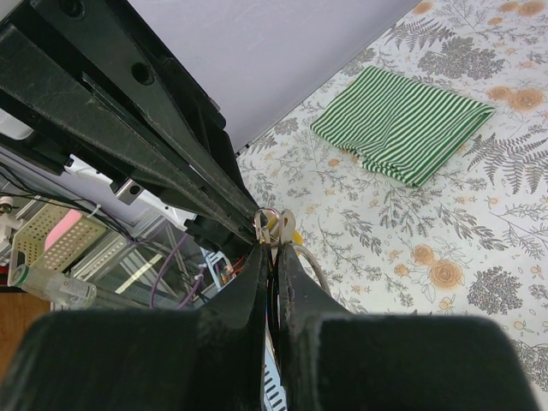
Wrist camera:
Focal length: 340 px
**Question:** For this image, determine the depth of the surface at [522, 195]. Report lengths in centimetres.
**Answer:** 45.2cm

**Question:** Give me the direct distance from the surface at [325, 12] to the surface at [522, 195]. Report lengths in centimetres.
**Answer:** 56.6cm

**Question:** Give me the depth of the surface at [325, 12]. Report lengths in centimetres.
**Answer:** 75.0cm

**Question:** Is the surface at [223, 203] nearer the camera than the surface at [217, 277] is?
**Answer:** yes

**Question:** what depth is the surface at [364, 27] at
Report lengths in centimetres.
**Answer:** 80.9cm

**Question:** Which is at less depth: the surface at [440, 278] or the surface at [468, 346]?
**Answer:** the surface at [468, 346]

